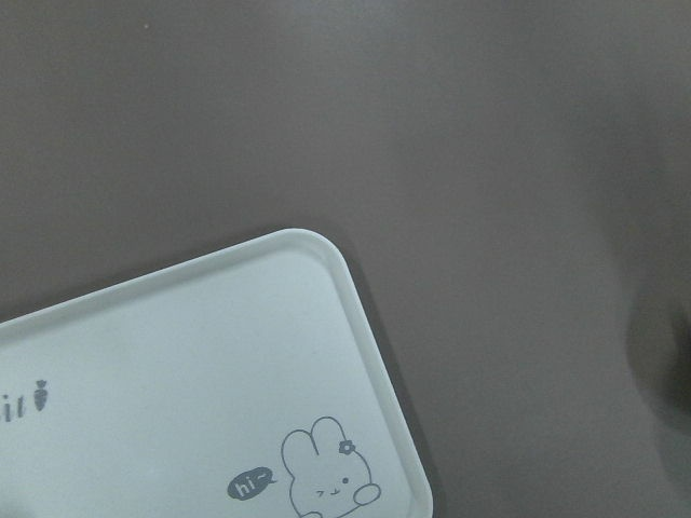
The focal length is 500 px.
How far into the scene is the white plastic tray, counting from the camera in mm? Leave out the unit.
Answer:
311
